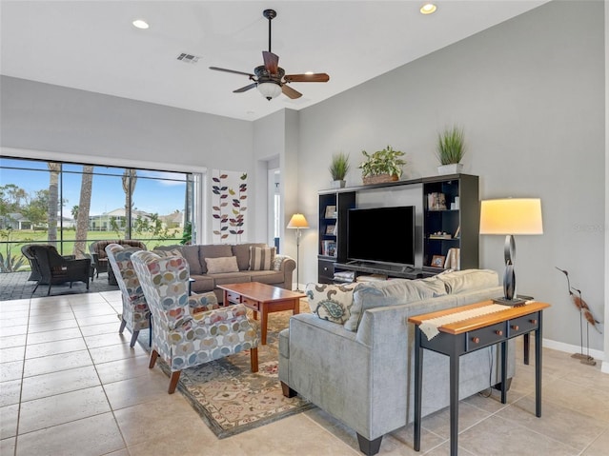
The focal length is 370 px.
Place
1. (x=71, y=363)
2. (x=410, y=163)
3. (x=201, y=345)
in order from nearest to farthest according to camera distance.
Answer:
(x=201, y=345)
(x=71, y=363)
(x=410, y=163)

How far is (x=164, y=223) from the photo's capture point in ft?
28.6

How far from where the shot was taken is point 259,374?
3.08m

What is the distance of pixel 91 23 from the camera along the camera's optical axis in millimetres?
4167

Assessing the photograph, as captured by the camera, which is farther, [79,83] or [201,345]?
[79,83]

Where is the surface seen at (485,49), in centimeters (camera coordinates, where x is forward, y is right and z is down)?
(433, 214, -212)

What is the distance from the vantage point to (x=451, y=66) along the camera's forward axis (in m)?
4.70

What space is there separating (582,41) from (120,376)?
524 centimetres

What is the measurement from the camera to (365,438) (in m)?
2.00

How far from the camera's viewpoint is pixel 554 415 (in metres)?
2.46

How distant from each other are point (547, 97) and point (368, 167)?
2.29 m

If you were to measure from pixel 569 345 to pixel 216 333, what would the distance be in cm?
342

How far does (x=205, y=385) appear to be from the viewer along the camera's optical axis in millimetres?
2886

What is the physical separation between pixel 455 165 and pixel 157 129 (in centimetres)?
545

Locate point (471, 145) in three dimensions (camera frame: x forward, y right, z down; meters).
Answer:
(4.48, 2.04, -1.01)

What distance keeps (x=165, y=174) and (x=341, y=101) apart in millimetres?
4380

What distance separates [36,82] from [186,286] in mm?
5471

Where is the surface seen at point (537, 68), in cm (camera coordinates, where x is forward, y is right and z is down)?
(388, 247, -169)

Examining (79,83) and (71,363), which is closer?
(71,363)

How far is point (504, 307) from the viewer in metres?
2.38

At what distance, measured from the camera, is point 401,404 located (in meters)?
2.10

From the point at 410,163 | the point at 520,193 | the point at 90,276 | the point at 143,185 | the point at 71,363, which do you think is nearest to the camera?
the point at 71,363

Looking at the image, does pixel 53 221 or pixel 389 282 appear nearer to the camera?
pixel 389 282
